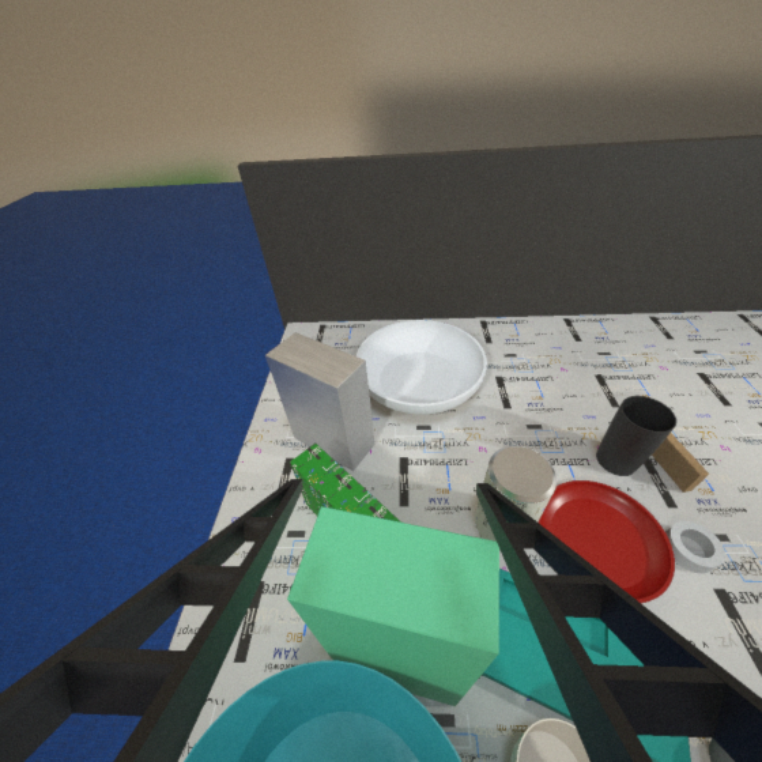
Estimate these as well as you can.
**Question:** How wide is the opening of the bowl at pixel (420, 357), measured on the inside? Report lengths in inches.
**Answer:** 8.0 inches

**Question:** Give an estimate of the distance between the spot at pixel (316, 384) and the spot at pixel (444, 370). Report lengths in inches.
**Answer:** 11.4 inches

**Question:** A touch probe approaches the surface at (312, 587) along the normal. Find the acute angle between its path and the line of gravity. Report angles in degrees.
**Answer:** 0°

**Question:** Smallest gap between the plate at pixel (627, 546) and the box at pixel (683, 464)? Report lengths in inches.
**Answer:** 2.9 inches

